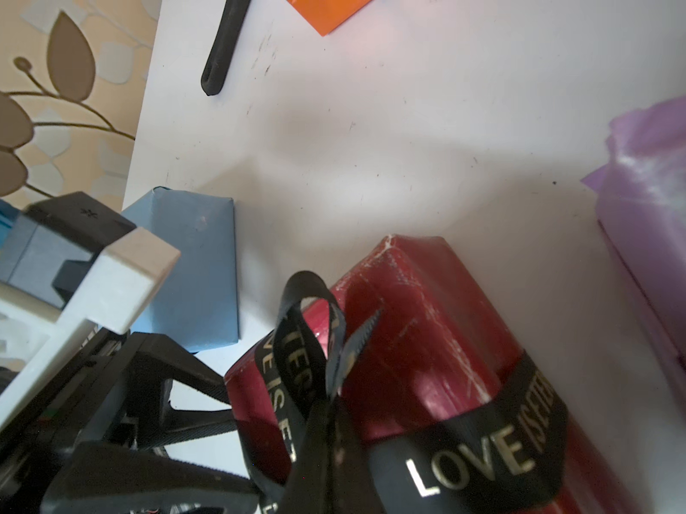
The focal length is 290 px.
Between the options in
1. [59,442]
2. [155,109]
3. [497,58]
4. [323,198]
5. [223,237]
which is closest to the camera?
[59,442]

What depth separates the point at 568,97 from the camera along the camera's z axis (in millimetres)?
144

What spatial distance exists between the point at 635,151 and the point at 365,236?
13.6 cm

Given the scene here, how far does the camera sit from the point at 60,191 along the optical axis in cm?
47.7

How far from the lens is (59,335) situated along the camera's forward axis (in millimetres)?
111

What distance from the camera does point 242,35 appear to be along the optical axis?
299 millimetres

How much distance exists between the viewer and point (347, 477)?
6.5cm

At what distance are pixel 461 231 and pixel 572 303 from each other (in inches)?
2.28

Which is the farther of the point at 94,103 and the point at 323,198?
the point at 94,103

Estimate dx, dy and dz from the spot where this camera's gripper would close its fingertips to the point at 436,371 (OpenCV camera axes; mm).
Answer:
(38, -11, 9)

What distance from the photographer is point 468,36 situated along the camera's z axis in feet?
0.56

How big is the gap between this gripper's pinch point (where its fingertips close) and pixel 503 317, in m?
0.11

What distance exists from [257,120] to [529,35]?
0.706ft

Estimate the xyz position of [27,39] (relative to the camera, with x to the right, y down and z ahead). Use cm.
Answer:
(-46.8, -30.0, 39.2)

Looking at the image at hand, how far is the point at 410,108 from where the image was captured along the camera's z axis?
186mm

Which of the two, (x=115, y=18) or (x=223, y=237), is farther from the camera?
(x=115, y=18)

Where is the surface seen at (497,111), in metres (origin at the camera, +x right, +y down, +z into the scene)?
(0.083, -0.074, 0.159)

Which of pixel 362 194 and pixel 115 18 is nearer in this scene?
pixel 362 194

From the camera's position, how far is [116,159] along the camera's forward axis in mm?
526

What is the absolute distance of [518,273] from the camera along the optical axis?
152 mm

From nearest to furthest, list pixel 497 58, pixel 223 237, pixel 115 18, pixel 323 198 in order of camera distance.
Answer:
pixel 497 58, pixel 323 198, pixel 223 237, pixel 115 18

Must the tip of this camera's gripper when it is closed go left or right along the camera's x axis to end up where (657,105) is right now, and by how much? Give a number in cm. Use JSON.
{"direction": "right", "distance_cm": 8.0}

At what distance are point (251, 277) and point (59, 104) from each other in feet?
1.61

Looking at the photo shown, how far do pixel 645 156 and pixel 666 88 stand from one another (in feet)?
0.30

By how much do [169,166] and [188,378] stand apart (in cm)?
30.2

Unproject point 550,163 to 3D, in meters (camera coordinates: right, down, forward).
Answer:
(0.100, -0.043, 0.146)

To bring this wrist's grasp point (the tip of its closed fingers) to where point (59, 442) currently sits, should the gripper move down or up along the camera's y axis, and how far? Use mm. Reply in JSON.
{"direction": "down", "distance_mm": 28}
